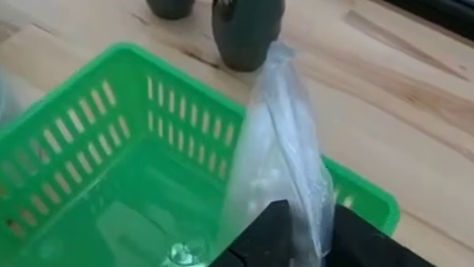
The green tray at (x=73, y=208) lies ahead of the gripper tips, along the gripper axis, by 82 mm.
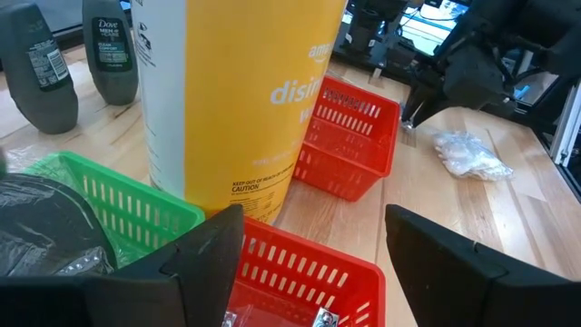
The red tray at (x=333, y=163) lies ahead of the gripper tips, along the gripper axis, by 159 mm.
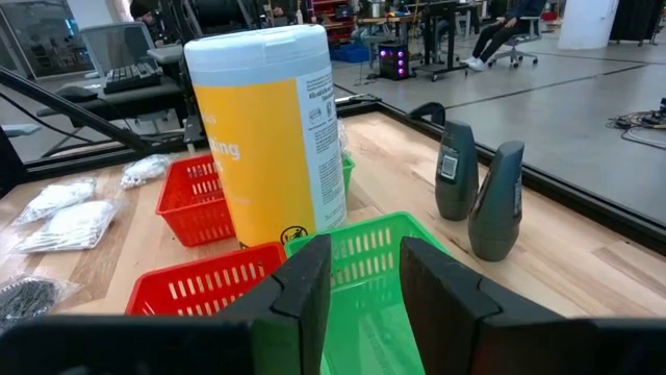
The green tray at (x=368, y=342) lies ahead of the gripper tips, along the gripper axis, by 99 mm.
